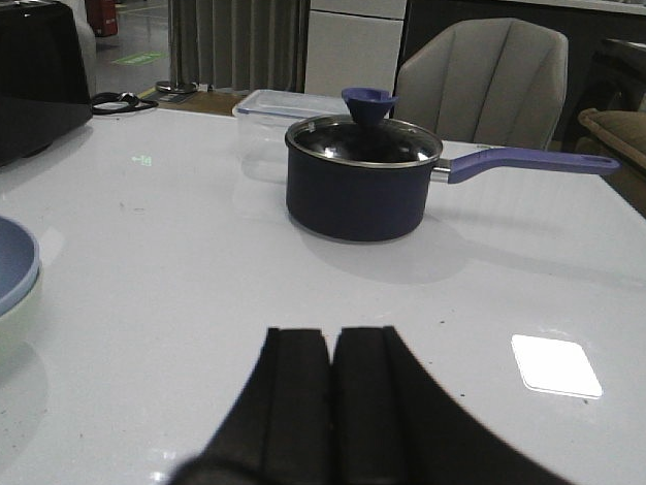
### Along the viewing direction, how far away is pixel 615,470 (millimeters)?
315 mm.

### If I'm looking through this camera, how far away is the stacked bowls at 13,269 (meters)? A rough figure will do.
0.36 m.

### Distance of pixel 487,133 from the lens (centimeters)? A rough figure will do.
151 cm.

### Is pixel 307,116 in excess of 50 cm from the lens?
Yes.

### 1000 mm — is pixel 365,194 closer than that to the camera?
Yes.

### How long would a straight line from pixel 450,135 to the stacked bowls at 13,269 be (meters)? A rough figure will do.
1.39 m.

